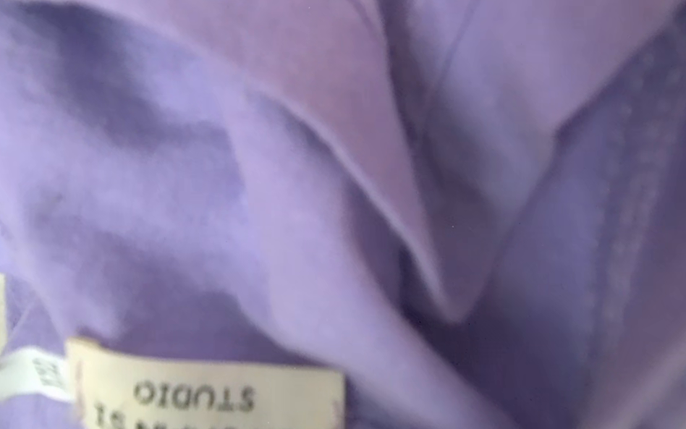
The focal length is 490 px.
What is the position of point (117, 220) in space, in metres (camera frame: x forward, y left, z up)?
(0.068, 0.033, -0.001)

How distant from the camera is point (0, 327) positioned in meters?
0.152

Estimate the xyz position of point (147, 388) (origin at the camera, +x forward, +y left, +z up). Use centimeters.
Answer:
(6.9, 2.8, -2.3)

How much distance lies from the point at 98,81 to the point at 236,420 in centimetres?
4.8

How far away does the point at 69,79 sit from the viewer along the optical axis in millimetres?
63

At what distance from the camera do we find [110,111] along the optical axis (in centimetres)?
6.5

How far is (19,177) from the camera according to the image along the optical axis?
6.5cm

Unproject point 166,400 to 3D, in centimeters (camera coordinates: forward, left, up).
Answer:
(6.9, 2.5, -2.4)

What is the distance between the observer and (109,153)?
0.214ft

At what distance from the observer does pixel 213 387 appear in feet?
0.227

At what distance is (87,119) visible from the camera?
0.064m

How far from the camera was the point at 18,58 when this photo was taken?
0.061 metres

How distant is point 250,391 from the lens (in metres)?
0.069
